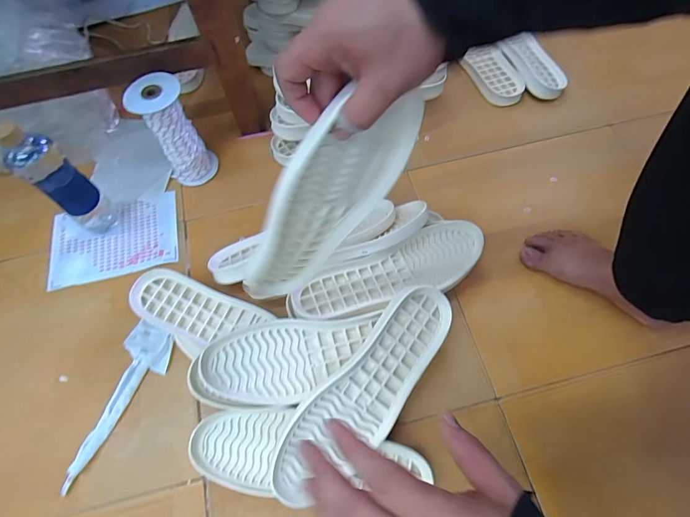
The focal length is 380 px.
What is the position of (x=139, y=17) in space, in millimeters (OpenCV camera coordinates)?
(-466, -546, 855)

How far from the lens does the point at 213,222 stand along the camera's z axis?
0.654 meters

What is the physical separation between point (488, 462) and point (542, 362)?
1.186ft

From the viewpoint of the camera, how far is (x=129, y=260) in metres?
0.619

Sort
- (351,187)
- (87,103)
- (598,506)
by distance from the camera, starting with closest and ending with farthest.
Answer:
(351,187) → (598,506) → (87,103)

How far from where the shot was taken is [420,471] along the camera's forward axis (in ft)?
1.494

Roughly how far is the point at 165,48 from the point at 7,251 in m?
0.433

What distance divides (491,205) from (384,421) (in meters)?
0.396

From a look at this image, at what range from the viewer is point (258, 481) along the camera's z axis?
457 millimetres

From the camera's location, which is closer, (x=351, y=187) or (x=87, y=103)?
(x=351, y=187)

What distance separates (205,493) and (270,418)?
0.129m

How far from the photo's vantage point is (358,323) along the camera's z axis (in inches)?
19.26

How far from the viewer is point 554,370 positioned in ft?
1.739

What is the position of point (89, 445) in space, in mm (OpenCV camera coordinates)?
(-338, 248, 500)

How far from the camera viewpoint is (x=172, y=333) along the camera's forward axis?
1.721 feet

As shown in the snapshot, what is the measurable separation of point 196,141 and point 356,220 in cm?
38.2

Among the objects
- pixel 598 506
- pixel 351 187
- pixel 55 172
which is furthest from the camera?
pixel 55 172

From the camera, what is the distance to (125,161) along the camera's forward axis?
693 millimetres

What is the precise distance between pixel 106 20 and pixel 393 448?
105.8 cm

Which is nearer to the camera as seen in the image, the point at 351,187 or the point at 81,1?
the point at 351,187

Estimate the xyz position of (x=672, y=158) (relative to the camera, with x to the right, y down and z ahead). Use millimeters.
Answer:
(344, -105, 398)

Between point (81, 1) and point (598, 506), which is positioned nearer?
point (598, 506)

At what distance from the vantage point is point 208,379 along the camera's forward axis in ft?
1.445
